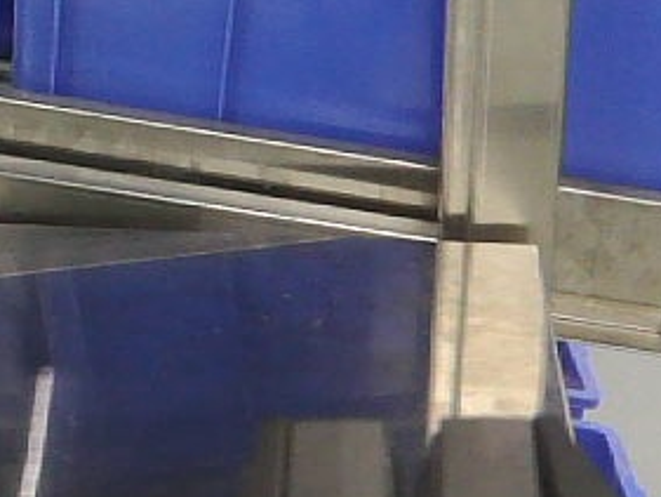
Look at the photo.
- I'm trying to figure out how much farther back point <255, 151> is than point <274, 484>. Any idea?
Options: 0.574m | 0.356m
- 0.574m
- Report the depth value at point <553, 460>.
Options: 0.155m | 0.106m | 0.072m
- 0.106m
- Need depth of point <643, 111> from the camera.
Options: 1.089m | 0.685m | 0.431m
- 0.685m
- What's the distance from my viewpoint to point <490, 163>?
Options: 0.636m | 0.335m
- 0.636m
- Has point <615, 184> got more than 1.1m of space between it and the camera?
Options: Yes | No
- No
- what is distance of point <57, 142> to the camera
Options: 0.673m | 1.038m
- 0.673m
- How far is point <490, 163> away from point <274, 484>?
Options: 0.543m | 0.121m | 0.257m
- 0.543m
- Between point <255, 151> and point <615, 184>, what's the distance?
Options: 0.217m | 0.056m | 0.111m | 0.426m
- 0.217m
